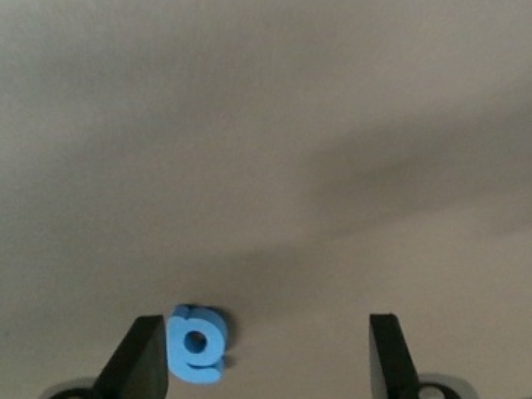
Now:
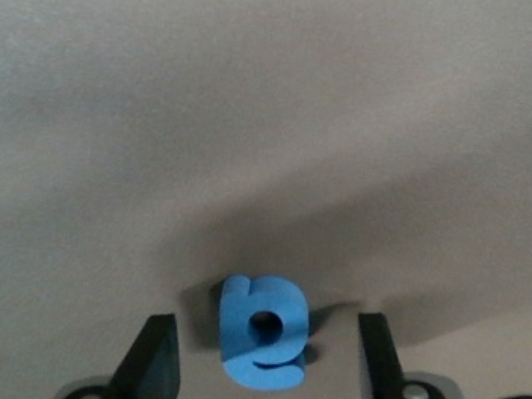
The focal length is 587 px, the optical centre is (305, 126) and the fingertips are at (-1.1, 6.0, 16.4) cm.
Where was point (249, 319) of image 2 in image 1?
[185, 336]
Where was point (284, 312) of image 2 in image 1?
[209, 332]
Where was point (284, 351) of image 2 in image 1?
[208, 357]
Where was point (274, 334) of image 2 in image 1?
[203, 346]
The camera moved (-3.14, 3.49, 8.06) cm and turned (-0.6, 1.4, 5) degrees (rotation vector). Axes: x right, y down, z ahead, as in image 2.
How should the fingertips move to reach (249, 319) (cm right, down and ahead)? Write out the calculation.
Same point in image 1: (185, 336)
Lens distortion: small
Corrected for the turn = (185, 336) rotated by (0.6, -1.4, -5) degrees = (189, 340)
Parallax in x = 189 - 249 = -60 px
Pixels from centre = 189 - 305 = -116 px
Depth = (focal length * move right - pixels from centre * move ahead) / parallax = (587 * (-3.14) - (-116) * 8.06) / (-60) = (-1843.18 - (-934.96)) / (-60) = -908.22 / (-60) = 15.1 cm
Right of the camera = (x - centre x) * depth / focal length = (249 - 305) * 15.1 / 587 = -1.4 cm
Down from the camera = (y - centre y) * depth / focal length = (319 - 126) * 15.1 / 587 = 5.0 cm
Offset = (right, down, depth) - fingertips = (-1.4, 5.0, 15.1) - (-1.1, 6.0, 16.4) = (-0.3, -1.0, -1.3) cm
Between the fingers? maybe
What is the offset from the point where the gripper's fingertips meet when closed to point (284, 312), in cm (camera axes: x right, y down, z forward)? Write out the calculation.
Same point in image 1: (209, 332)
Lens distortion: small
Corrected for the turn = (209, 332) rotated by (0.6, -1.4, -5) degrees = (213, 334)
Parallax in x = 213 - 284 = -71 px
Pixels from centre = 213 - 305 = -92 px
Depth = (focal length * move right - pixels from centre * move ahead) / parallax = (587 * (-3.14) - (-92) * 8.06) / (-71) = (-1843.18 - (-741.52)) / (-71) = -1101.66 / (-71) = 15.5 cm
Right of the camera = (x - centre x) * depth / focal length = (284 - 305) * 15.5 / 587 = -0.6 cm
Down from the camera = (y - centre y) * depth / focal length = (312 - 126) * 15.5 / 587 = 4.9 cm
Offset = (right, down, depth) - fingertips = (-0.6, 4.9, 15.5) - (-1.1, 6.0, 16.4) = (0.5, -1.1, -0.9) cm
Between the fingers? maybe
